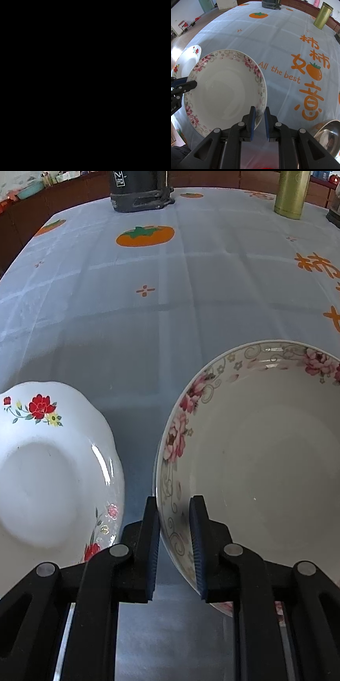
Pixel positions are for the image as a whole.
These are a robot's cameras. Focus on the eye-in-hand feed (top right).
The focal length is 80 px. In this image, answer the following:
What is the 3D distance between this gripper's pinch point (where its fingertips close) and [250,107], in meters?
0.020

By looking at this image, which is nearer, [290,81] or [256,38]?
[290,81]

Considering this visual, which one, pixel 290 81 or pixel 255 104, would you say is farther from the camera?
pixel 290 81

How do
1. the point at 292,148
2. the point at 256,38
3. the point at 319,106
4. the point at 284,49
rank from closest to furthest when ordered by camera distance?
the point at 292,148 < the point at 319,106 < the point at 284,49 < the point at 256,38

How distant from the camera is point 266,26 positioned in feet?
0.773

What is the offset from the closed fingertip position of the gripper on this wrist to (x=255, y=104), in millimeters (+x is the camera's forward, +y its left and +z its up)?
(5, 6, 10)

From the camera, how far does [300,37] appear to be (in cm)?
21.2

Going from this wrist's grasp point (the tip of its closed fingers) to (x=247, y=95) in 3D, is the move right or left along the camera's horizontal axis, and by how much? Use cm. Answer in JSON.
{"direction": "left", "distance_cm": 2.1}

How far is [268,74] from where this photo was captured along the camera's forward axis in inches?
6.85

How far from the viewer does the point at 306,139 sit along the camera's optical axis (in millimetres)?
45

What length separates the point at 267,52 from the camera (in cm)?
19.4

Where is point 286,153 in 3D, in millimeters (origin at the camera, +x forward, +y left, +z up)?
(36, -21, -47)

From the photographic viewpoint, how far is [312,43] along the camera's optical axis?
20.2 centimetres

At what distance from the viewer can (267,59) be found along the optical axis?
187 mm

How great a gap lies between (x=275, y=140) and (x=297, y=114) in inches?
4.20

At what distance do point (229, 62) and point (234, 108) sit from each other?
3.73 inches

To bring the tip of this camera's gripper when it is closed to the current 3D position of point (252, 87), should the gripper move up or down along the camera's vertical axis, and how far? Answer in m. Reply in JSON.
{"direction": "up", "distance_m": 0.039}

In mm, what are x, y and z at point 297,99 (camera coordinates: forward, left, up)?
(151, -90, -31)

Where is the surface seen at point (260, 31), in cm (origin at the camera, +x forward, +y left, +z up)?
(22.6, -1.5, 18.0)

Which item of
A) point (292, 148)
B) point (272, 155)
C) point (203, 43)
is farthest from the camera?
point (203, 43)

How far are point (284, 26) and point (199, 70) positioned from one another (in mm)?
313

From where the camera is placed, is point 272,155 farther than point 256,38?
No

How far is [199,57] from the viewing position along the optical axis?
184mm

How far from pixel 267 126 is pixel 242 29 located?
0.301 m

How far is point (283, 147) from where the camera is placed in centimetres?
4.2

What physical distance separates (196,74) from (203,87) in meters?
0.034

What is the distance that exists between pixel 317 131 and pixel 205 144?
0.143 metres
